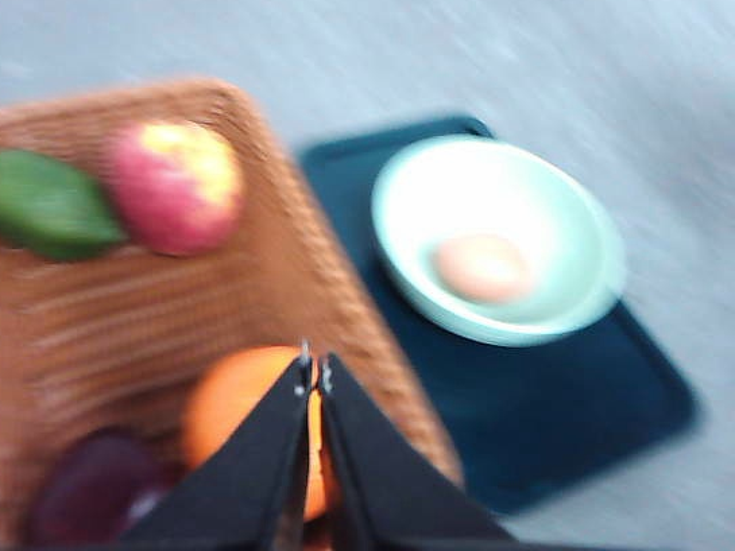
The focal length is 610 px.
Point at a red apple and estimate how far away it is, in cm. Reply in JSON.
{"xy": [175, 181], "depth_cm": 32.8}
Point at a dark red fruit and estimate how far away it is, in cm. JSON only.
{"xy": [107, 480], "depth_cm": 24.0}
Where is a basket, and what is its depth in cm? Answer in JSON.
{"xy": [47, 352], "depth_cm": 33.0}
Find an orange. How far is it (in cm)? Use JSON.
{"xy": [236, 383], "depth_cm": 27.3}
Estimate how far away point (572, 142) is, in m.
0.509
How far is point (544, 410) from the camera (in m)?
0.358
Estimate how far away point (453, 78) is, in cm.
54.2
